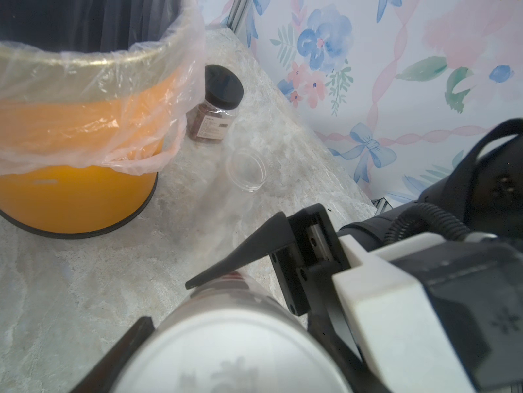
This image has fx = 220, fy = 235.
[INFO] up-down alignment to the black lid, tool frame: up 3.2 inches
[INFO] fingertip plane to the black lid: 14.7 inches
[INFO] the black lid lateral offset from jaws: left 0.5 inches
